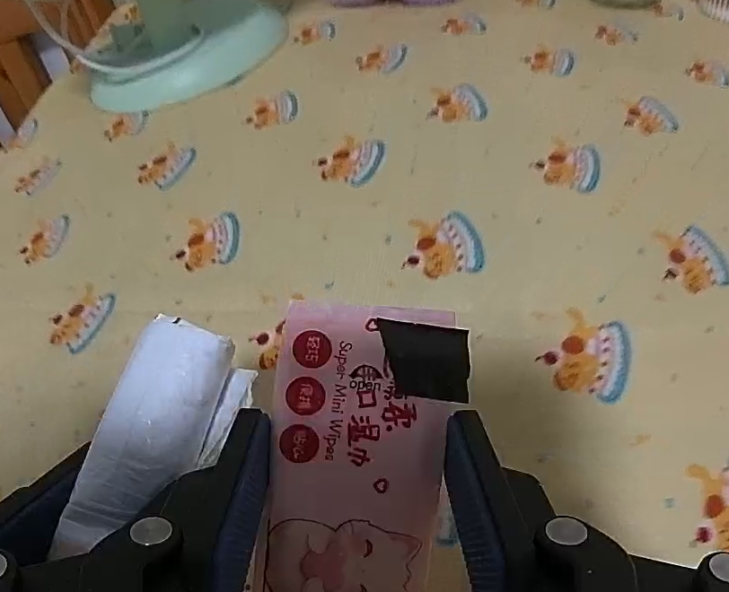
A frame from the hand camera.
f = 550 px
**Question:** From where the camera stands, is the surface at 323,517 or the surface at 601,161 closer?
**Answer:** the surface at 323,517

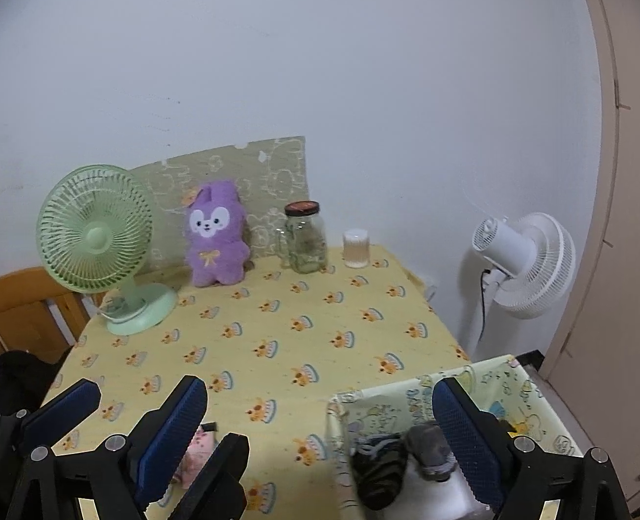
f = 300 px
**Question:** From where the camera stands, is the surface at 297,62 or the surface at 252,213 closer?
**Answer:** the surface at 297,62

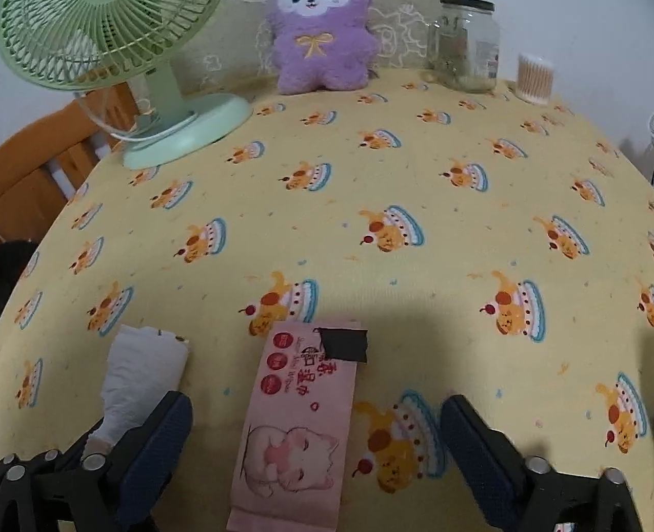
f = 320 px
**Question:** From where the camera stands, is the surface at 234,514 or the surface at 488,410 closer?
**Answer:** the surface at 234,514

